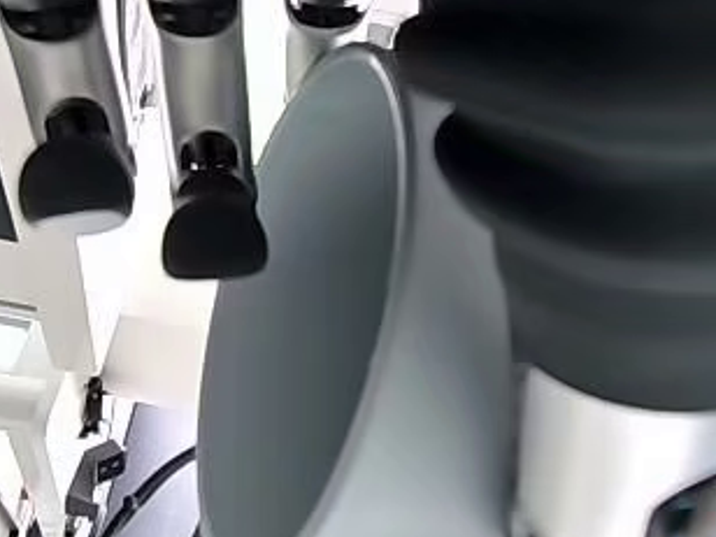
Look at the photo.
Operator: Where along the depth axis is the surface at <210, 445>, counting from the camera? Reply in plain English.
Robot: The depth of the surface at <210, 445> is 6.0 inches.
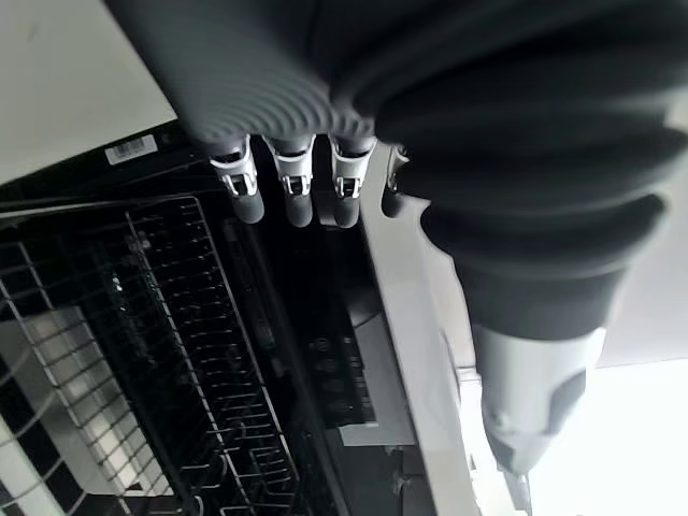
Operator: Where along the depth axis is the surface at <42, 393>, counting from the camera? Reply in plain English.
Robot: The depth of the surface at <42, 393> is 16.8 inches.
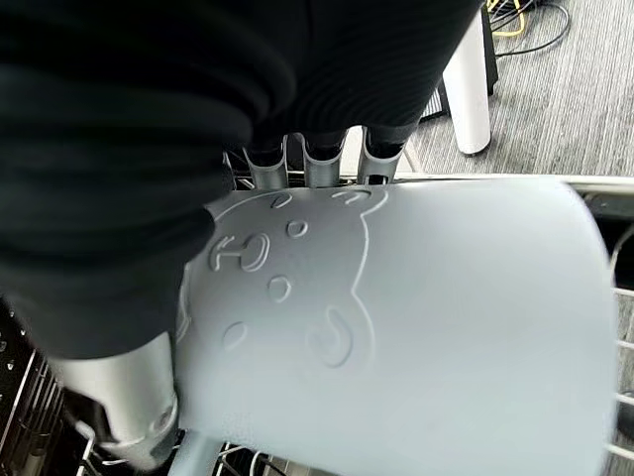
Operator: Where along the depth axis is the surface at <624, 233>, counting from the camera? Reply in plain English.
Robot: The depth of the surface at <624, 233> is 4.7 inches.
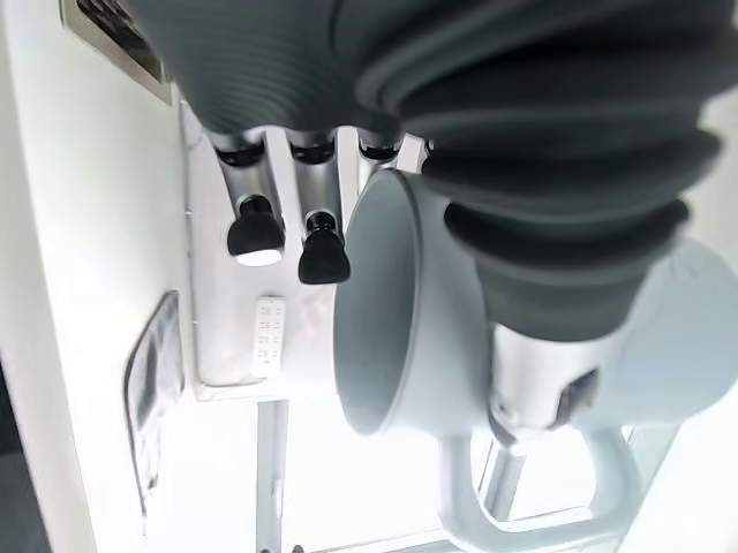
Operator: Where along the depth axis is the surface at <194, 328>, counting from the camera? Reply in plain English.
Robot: The depth of the surface at <194, 328> is 33.0 inches.
